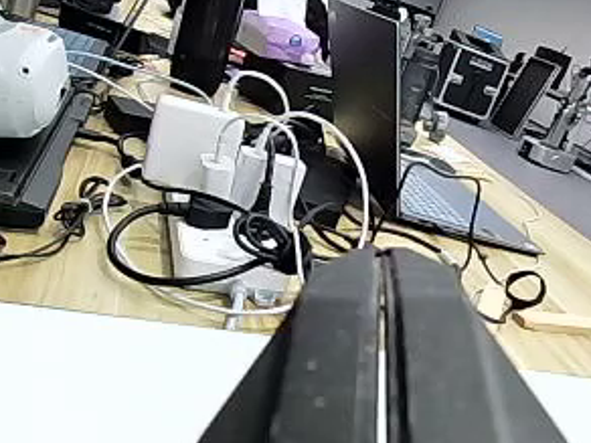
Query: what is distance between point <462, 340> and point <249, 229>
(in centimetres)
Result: 41.5 centimetres
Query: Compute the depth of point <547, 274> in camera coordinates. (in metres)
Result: 0.772 metres
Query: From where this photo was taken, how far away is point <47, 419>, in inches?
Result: 12.0 inches
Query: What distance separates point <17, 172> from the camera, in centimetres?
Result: 50.6 centimetres
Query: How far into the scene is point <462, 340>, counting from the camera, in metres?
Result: 0.069 metres
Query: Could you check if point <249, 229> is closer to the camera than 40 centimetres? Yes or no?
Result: no
